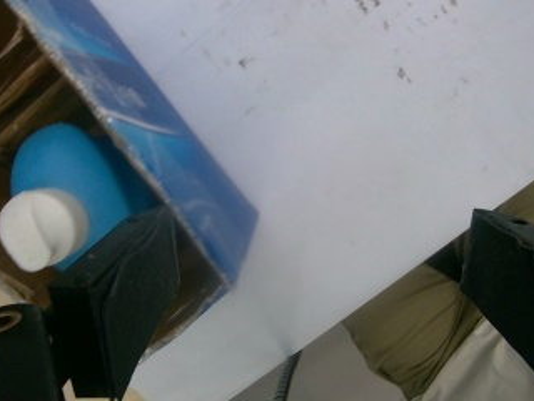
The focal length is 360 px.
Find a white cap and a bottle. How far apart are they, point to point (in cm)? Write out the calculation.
White cap: pixel (44, 221), depth ≈ 14.7 cm
Bottle: pixel (79, 187), depth ≈ 17.0 cm
Difference across the image ≈ 1.5 cm
Depth difference = 17.0 − 14.7 = 2.3 cm
Straight-line distance = √(difference across the image² + depth difference²) = √(1.5² + 2.3²) = 2.7 cm
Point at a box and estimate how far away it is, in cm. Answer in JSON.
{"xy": [107, 96], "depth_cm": 19.0}
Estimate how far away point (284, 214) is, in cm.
35.3
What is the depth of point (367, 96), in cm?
33.5
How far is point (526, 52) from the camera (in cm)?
33.1
